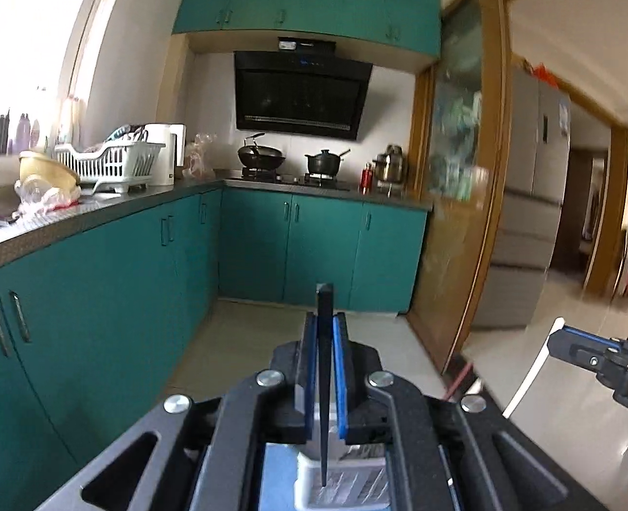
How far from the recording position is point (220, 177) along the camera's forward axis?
167.7cm

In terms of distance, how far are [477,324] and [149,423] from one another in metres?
2.135

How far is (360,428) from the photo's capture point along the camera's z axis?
0.069 metres

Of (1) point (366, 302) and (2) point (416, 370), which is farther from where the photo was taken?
(1) point (366, 302)

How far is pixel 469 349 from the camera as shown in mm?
1588

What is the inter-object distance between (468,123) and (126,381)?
72.93 inches

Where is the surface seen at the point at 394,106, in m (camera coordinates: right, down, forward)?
(0.616, -1.136, 2.033)

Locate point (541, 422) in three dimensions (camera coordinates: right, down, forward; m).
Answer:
(1.060, 0.806, 0.939)

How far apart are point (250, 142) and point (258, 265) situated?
90.5 cm

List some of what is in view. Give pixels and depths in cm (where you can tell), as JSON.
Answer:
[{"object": "stove", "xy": [287, 180], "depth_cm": 183.4}, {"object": "white slotted utensil basket", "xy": [348, 490], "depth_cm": 27.7}, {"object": "white dish rack", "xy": [110, 166], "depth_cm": 77.6}, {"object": "thin black chopstick", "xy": [323, 421]}]

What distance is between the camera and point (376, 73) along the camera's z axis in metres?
1.951

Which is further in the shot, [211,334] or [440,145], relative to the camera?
[440,145]

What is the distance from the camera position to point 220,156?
81.52 inches

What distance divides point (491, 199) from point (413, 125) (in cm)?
117.9

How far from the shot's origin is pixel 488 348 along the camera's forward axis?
159.5 cm

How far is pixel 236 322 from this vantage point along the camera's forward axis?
1.643m

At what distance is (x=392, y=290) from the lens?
6.208 feet

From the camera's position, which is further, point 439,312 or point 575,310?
point 575,310
